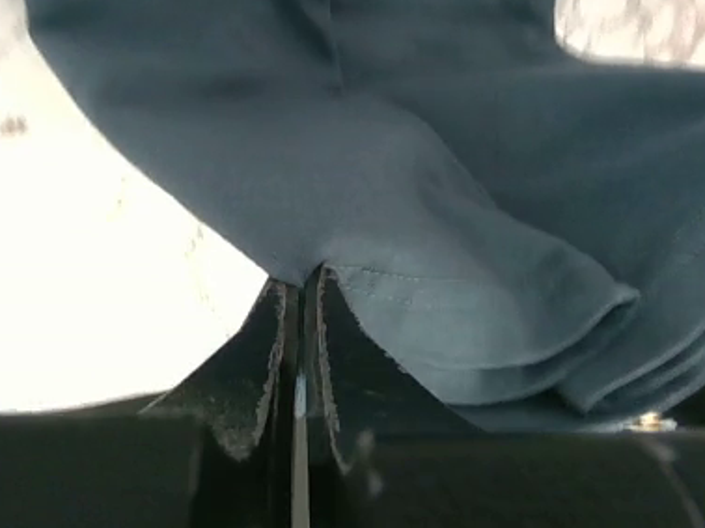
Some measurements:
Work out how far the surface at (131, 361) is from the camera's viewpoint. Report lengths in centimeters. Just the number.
33.8
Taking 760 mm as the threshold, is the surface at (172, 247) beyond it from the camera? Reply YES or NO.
NO
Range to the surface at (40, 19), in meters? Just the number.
0.233
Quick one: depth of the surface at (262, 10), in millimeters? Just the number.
266
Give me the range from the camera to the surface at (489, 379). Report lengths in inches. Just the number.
8.2
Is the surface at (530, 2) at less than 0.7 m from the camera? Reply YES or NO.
YES
